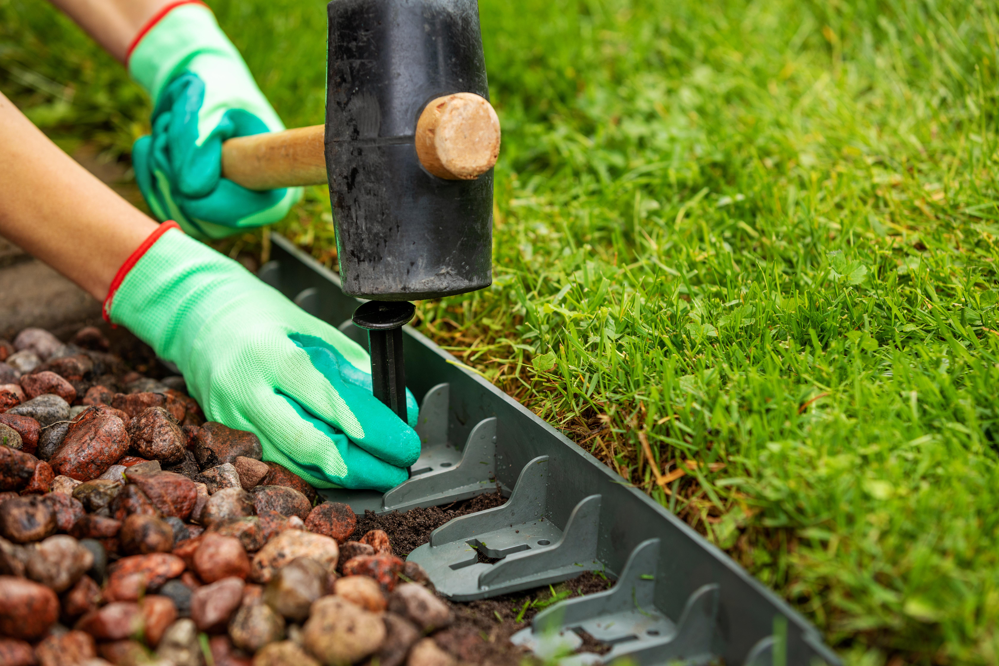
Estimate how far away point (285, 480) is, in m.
1.05
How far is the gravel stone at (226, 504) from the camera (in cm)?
100.8
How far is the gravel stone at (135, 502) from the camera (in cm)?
98.7
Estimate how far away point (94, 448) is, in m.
1.03
